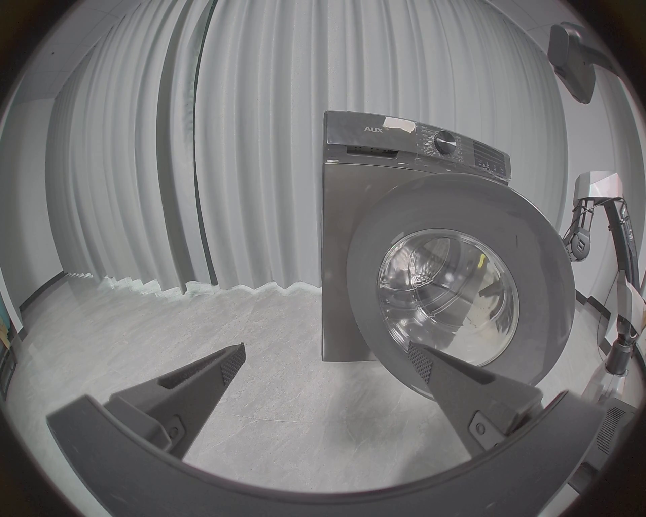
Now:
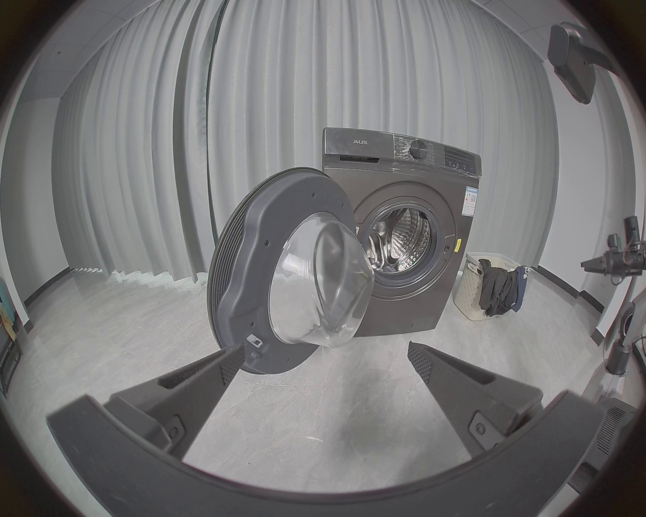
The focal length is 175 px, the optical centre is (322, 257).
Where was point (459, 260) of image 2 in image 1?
[482, 276]
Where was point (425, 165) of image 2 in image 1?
[453, 163]
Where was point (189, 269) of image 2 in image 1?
[176, 279]
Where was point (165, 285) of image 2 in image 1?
[155, 293]
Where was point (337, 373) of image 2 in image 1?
[340, 406]
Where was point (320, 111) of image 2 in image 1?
[321, 102]
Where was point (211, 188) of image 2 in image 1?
[198, 189]
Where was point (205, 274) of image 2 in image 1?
[195, 283]
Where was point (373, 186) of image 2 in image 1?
[389, 188]
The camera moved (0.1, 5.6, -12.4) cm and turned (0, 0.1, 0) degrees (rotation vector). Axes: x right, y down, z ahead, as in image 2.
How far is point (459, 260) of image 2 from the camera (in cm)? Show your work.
Match in image 1: (482, 276)
Lens distortion: too large to triangulate
Estimated depth: about 61.6 cm
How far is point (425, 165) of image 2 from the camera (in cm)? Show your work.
Match in image 1: (453, 163)
Lens distortion: too large to triangulate
Estimated depth: about 47.2 cm
